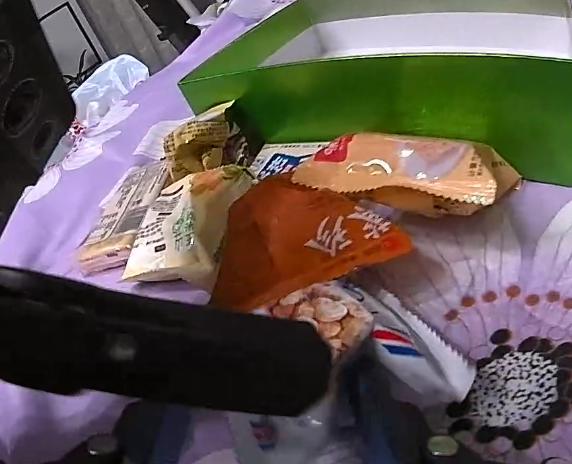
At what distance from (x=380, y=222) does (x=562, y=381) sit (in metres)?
0.090

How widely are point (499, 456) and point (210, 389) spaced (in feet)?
0.331

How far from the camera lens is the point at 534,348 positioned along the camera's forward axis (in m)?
0.124

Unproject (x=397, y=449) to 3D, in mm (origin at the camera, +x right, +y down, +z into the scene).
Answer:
(24, 46, 76)

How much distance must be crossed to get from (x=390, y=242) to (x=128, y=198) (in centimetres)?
21.5

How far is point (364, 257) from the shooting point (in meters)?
0.141

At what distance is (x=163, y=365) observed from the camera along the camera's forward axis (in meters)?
0.062

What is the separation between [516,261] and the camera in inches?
6.15

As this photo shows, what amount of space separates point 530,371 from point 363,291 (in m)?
0.069

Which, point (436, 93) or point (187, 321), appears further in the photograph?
point (436, 93)

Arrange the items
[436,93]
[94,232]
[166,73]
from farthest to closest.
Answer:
[166,73] > [94,232] > [436,93]

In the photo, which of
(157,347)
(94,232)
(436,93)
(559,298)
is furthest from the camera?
(94,232)

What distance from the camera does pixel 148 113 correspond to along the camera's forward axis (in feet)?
1.516

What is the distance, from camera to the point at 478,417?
11.5 centimetres

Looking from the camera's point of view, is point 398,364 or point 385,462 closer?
point 385,462

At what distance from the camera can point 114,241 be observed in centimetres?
24.8

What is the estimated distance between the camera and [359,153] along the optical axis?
16.3 centimetres

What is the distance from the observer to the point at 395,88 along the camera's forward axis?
0.197 m

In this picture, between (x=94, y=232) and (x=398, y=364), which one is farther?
(x=94, y=232)

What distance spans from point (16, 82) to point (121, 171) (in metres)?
0.283

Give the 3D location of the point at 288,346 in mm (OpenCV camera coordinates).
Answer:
(0, 21, 72)

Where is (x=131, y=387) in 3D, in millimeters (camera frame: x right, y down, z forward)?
(-26, 26, 61)

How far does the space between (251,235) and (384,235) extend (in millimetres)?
50
